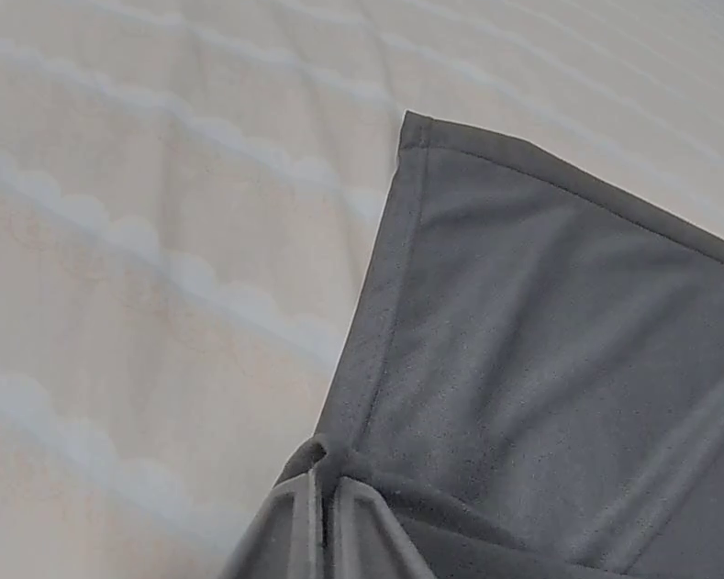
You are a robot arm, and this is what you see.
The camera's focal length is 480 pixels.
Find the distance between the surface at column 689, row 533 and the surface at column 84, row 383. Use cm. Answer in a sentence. The actual distance between the surface at column 689, row 533 and the surface at column 84, row 383 is close to 25.4cm.
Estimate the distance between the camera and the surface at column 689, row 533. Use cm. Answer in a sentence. The estimated depth of the surface at column 689, row 533 from the camera is 17.5cm.
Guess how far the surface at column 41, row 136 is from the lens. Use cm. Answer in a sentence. The surface at column 41, row 136 lies at roughly 19.8cm from the camera.
